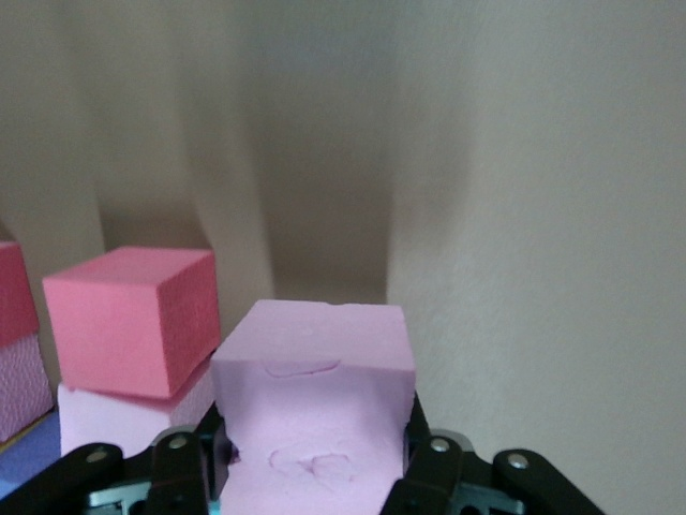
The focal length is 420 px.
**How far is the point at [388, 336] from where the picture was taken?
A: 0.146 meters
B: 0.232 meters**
A

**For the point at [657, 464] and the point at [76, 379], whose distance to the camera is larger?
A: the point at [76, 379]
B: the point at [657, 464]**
B

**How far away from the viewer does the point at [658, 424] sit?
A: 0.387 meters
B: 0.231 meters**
B

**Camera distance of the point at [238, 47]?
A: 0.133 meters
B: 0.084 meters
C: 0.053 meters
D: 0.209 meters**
D

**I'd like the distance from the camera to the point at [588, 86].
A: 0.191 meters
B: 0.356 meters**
A

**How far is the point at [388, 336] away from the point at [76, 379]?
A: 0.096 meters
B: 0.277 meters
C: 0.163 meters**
C

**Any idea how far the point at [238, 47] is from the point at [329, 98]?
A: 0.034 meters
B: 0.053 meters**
B

